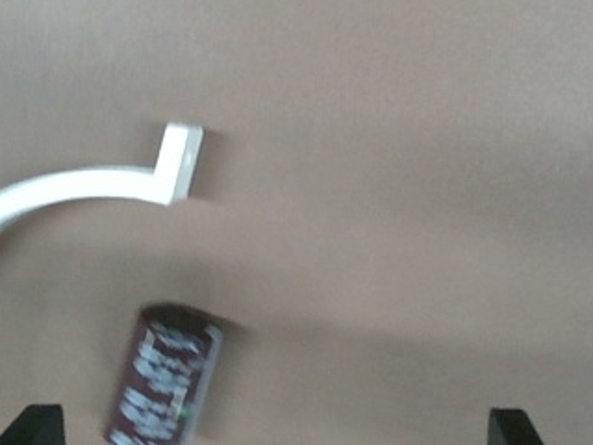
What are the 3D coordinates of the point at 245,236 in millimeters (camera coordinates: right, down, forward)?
(-18, 5, 259)

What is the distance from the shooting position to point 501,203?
25.2 centimetres

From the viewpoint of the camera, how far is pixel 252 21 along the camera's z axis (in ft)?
0.801

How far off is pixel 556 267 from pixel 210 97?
137 millimetres

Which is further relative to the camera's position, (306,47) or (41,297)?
(41,297)

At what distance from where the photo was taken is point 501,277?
0.843 feet

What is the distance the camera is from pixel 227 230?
0.259 metres

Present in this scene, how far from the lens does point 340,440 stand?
273 mm

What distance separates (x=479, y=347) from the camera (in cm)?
26.2

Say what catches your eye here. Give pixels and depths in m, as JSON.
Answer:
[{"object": "small dark capacitor", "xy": [164, 382], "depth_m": 0.247}]

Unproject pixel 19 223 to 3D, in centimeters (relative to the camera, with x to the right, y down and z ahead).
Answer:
(-10.0, 0.0, 26.3)

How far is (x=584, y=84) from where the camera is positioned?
0.794 feet

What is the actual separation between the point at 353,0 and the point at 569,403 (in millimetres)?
165

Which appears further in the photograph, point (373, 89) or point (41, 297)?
point (41, 297)

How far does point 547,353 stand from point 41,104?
202 millimetres

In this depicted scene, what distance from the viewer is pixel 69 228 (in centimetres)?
26.3

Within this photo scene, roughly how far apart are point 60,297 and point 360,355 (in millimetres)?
112
